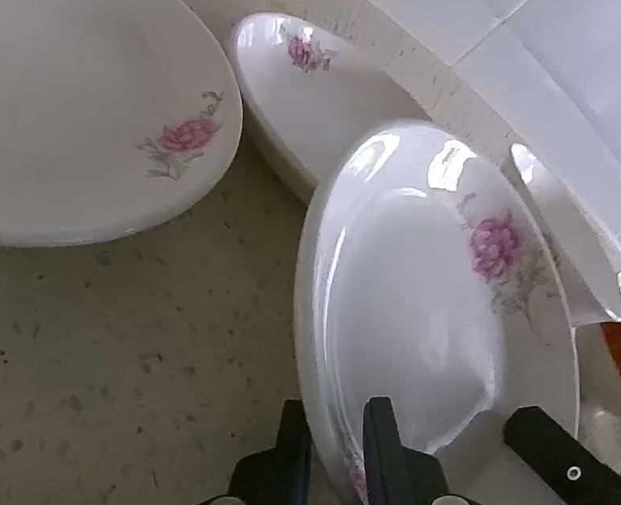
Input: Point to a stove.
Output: No stove in this image
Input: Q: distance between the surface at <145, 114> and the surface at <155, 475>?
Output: 98 millimetres
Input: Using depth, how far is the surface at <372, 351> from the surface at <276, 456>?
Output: 54 millimetres
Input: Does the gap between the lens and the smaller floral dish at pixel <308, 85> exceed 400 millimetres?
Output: No
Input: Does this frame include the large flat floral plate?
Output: Yes
